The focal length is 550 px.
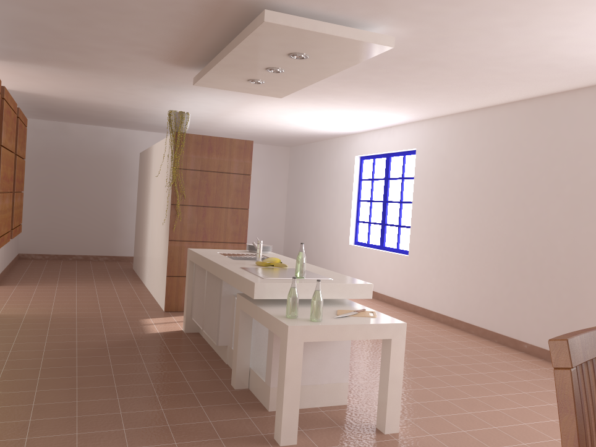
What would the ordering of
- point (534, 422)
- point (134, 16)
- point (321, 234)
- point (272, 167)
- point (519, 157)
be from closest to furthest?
point (534, 422), point (134, 16), point (519, 157), point (321, 234), point (272, 167)

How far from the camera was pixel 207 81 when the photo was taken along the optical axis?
5.01 meters

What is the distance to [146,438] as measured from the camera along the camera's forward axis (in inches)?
115

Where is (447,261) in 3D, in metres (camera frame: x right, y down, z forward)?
(1.78, 0.45, 6.51)

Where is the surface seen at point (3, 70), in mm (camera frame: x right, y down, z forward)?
(-3125, -1621, 5850)

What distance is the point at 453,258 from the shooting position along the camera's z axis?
641 cm

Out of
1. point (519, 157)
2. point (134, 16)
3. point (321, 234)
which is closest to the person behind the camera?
point (134, 16)

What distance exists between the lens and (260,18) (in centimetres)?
332

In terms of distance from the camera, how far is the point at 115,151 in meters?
10.3

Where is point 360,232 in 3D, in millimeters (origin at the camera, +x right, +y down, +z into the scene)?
(1014, 141, 8934)

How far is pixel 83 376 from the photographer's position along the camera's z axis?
382 centimetres

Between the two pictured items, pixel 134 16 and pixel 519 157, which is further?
pixel 519 157

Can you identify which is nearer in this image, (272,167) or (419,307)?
(419,307)

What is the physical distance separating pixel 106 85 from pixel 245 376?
4025 millimetres

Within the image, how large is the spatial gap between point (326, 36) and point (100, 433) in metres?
2.66

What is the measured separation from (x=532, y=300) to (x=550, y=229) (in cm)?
72

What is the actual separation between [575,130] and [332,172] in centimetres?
504

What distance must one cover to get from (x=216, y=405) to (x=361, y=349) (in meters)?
1.97

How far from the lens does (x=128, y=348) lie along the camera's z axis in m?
4.59

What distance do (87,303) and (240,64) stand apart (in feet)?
11.6

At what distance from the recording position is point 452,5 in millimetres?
3164

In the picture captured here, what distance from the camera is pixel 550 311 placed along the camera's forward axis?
5071 millimetres

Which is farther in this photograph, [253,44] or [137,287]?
[137,287]
